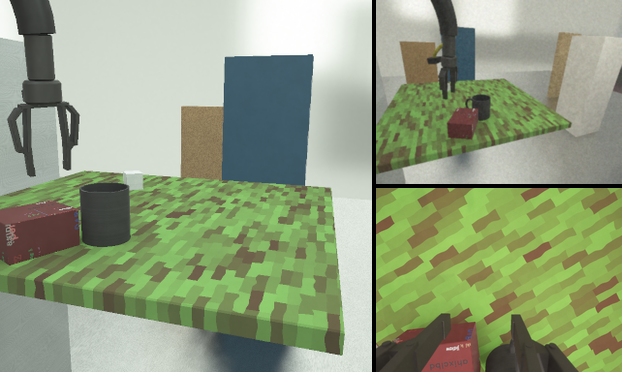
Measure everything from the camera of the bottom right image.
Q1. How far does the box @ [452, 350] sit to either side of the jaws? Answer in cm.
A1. 4.5 cm left.

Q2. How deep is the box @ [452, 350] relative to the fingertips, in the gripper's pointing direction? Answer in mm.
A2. 34 mm from the fingertips.

